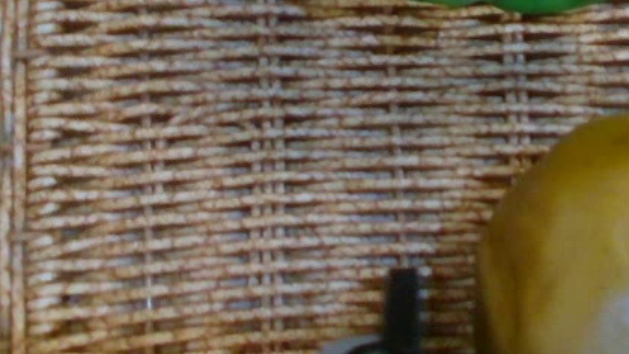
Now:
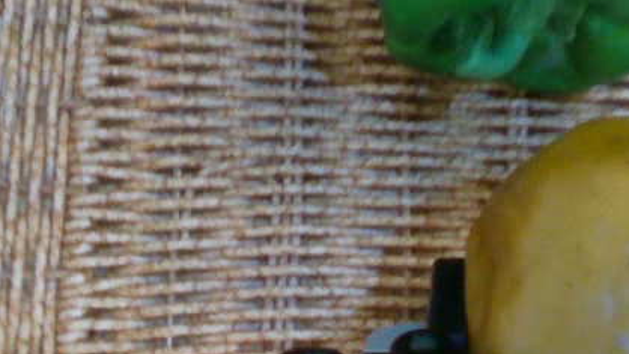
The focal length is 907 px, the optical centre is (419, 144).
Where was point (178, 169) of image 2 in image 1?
[147, 118]
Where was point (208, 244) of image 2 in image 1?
[184, 197]
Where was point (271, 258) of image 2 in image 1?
[254, 208]
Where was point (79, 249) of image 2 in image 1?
[44, 209]
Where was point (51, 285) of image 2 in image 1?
[17, 249]
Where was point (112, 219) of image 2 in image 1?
[78, 175]
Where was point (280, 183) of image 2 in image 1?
[259, 127]
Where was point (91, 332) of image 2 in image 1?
[63, 296]
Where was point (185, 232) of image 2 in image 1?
[159, 185]
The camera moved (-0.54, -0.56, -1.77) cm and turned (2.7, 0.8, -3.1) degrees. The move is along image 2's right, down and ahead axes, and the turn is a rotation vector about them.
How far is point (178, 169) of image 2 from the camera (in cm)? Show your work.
In image 1: (147, 118)
Lens distortion: small
Without the rotation = (147, 118) rotated by (-2.7, -0.8, 3.1) degrees = (134, 146)
Parallax in x = 134 - 178 = -44 px
Pixels from centre = 134 - 419 = -285 px
Depth = (focal length * move right - pixels from centre * move ahead) / parallax = (907 * (-0.54) - (-285) * (-1.77)) / (-44) = (-489.78 - 504.45) / (-44) = -994.23 / (-44) = 22.6 cm
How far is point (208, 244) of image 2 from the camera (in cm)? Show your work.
In image 1: (184, 197)
Lens distortion: small
Without the rotation = (184, 197) rotated by (-2.7, -0.8, 3.1) degrees = (166, 227)
Parallax in x = 166 - 208 = -42 px
Pixels from centre = 166 - 419 = -253 px
Depth = (focal length * move right - pixels from centre * move ahead) / parallax = (907 * (-0.54) - (-253) * (-1.77)) / (-42) = (-489.78 - 447.81) / (-42) = -937.59 / (-42) = 22.3 cm
